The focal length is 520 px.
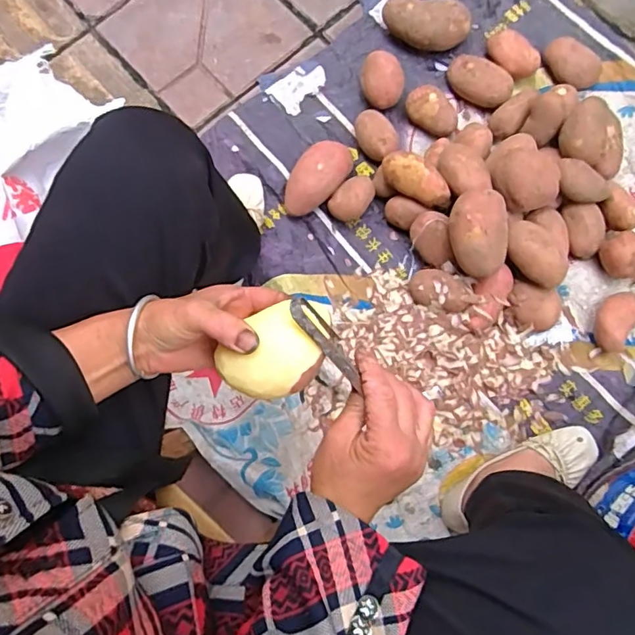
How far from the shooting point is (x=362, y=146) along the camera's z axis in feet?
2.865

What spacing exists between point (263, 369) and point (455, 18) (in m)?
0.765

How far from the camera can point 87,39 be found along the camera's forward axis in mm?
958

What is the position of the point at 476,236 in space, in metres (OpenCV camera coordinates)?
(0.226, -0.114, 0.734)

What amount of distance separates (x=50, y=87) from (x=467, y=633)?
0.892 metres

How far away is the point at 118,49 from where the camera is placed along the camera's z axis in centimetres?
94.7

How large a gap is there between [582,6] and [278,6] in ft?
1.777

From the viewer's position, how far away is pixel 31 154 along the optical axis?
77.4 cm

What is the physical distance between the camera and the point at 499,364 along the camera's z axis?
2.637 feet

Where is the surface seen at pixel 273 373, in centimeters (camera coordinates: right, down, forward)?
(-3.2, 4.1, 38.1)

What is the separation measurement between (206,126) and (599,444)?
0.821m

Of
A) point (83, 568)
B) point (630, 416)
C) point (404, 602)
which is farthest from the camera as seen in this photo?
point (630, 416)

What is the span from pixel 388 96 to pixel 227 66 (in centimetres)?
30.1

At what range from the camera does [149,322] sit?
1.298ft

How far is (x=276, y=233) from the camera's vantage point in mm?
872

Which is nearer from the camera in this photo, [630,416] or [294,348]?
[294,348]

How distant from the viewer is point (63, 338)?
395 millimetres

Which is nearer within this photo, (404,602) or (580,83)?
(404,602)

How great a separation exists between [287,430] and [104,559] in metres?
0.531

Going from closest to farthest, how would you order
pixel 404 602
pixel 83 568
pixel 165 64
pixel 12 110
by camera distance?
pixel 83 568 < pixel 404 602 < pixel 12 110 < pixel 165 64

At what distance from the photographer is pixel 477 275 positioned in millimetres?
765

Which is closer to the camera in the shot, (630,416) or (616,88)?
(630,416)

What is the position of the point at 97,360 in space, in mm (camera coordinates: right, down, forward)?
(-169, 33, 398)
